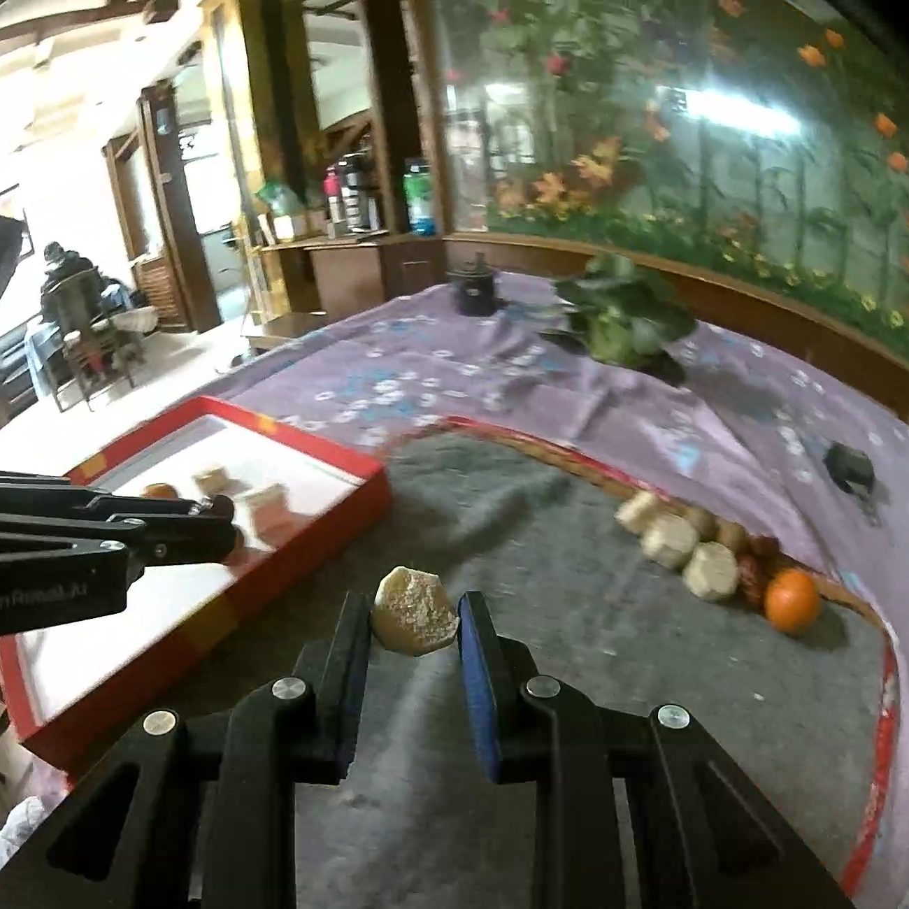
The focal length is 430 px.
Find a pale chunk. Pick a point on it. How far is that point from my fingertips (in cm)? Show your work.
Where the fingertips would meet: at (410, 615), depth ≈ 12.9 cm
Pale chunk: at (415, 617), depth ≈ 11.2 cm
Ahead = object depth - fingertip depth = 11.2 - 12.9 = -1.7 cm
Right of the fingertips ≈ 0.1 cm
Down from the fingertips ≈ -0.4 cm
Distance = √(ahead² + right² + down²) = √((-1.7)² + 0.1² + (-0.4)²) = 1.7 cm
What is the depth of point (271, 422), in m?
0.330
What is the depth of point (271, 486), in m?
0.251
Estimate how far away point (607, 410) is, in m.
0.343
